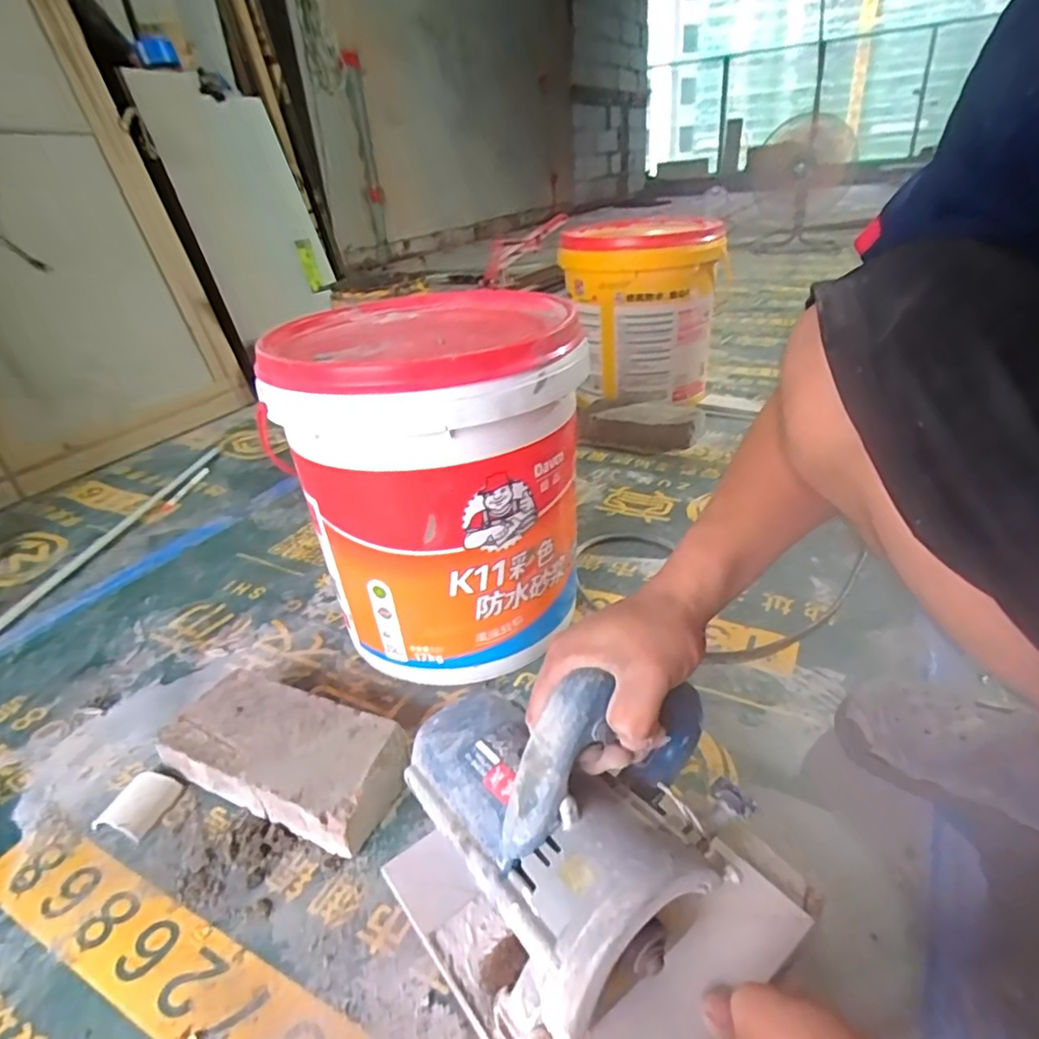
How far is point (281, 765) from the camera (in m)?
0.548
